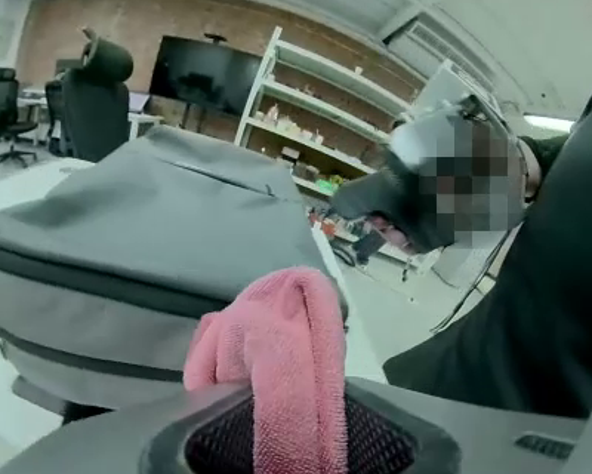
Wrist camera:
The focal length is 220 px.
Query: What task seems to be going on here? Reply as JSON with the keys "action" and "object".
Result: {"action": "holding or moving with the gripper", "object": "pink cloth"}
Query: Is the spot at <277, 117> nearer than 400 centimeters to the camera or not? Yes or no?
Result: Yes.
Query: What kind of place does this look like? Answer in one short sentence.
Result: It looks like an office or workshop with a brick wall, desk chairs and white shelves.
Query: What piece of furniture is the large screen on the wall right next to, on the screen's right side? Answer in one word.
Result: Shelves
Query: quick q: the spot at <345, 177> farther from cam than the spot at <147, 215>? Yes or no?
Result: Yes.
Query: From where the camera stands, is the spot at <317, 296> or the spot at <307, 126> closer?
Result: spot at <317, 296>
Query: In this picture, how far from the camera is the cloth at <284, 334> (centimeters)? Digits only.
Result: 7.9
